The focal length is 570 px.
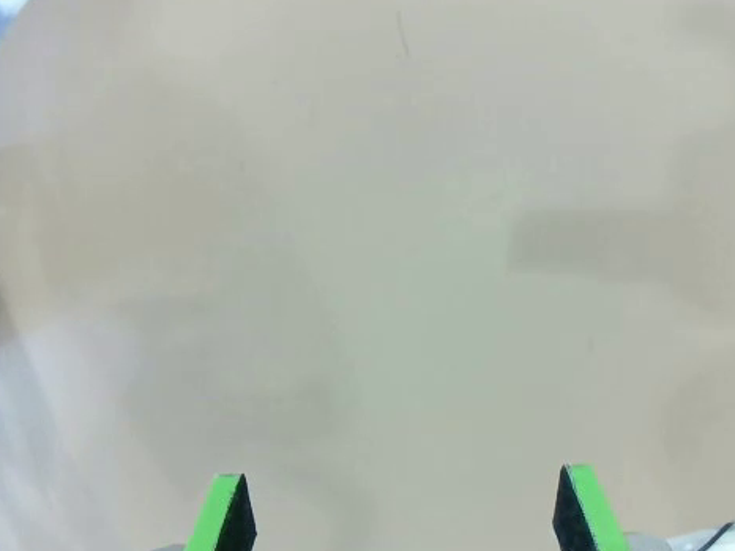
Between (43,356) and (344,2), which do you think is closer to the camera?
(344,2)

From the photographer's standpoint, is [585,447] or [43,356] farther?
[43,356]

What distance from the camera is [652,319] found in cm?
29.3

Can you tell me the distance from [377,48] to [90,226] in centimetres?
28.2

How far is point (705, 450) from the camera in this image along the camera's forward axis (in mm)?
295

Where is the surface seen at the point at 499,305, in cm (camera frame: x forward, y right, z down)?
(32.7, 7.6, 1.7)

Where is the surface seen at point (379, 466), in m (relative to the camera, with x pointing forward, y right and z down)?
(0.388, 0.008, 0.134)

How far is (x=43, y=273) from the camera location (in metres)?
0.48

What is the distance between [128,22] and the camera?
1.242 feet

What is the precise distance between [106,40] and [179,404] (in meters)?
0.30

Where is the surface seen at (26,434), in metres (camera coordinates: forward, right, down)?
(0.578, -0.409, 0.180)

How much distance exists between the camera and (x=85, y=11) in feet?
1.29

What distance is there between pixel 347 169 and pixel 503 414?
0.586ft

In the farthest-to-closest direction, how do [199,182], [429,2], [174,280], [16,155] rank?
[16,155]
[174,280]
[199,182]
[429,2]

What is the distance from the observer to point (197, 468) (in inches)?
18.25

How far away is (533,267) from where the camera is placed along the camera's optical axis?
1.028ft

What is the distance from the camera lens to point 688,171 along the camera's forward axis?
0.876 ft

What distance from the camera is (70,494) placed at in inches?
22.49

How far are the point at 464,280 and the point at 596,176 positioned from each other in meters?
0.10

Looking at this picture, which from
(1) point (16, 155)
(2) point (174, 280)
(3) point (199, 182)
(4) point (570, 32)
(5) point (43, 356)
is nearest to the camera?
(4) point (570, 32)

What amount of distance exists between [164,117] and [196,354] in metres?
0.18

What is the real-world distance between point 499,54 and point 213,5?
0.19 m

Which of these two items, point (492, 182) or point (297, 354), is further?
point (297, 354)
